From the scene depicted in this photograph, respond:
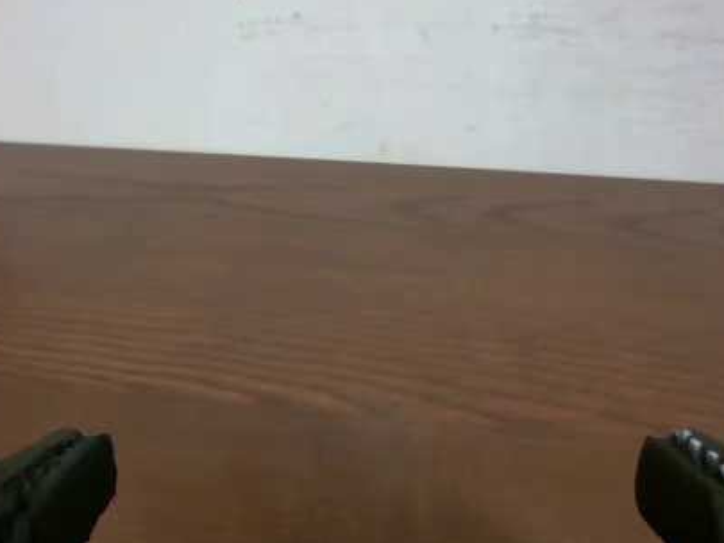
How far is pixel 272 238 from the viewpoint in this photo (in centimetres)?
48.5

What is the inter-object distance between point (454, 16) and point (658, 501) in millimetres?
515

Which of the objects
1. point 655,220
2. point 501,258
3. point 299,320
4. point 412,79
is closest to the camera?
point 299,320

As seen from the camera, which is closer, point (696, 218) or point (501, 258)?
point (501, 258)

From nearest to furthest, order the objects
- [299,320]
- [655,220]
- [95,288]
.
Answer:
[299,320] → [95,288] → [655,220]

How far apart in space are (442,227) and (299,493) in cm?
27.9

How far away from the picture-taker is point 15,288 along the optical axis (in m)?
0.425

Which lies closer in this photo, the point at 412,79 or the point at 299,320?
the point at 299,320

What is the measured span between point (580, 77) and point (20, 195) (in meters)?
0.542

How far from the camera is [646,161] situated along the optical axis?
0.579 m

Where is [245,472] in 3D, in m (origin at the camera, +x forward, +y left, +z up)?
(0.294, 0.058, -0.100)

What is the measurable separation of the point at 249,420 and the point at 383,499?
8.7cm

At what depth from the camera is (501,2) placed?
1.702 feet

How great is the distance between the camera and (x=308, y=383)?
34.5 cm

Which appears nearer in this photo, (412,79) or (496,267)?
(496,267)

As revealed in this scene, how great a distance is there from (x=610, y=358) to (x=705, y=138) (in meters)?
0.326

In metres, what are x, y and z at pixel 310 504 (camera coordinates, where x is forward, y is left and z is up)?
(0.278, 0.024, -0.111)

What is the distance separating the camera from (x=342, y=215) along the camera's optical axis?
20.39 inches

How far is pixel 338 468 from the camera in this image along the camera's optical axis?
0.295 metres

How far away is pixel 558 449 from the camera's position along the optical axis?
304 mm

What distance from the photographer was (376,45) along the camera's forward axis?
55.4 centimetres

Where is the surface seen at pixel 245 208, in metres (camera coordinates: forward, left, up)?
(0.531, 0.105, 0.058)

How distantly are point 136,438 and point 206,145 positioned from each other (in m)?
0.399
